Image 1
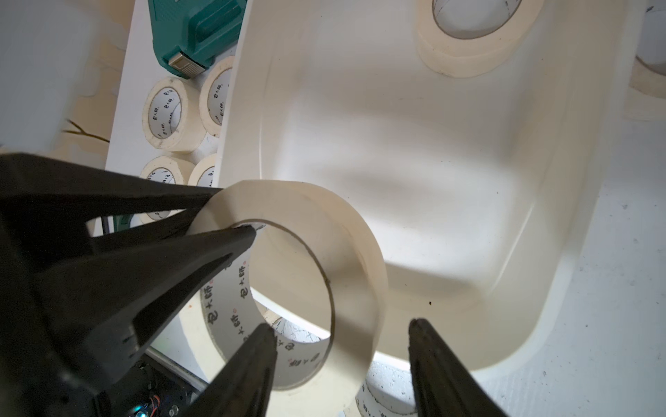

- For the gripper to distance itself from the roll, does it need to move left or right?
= right
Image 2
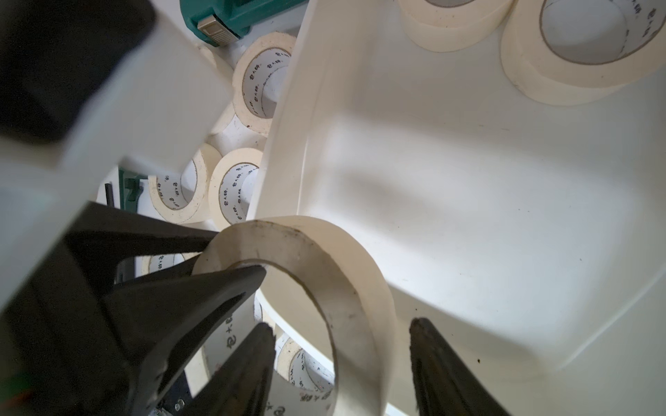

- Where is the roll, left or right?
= right
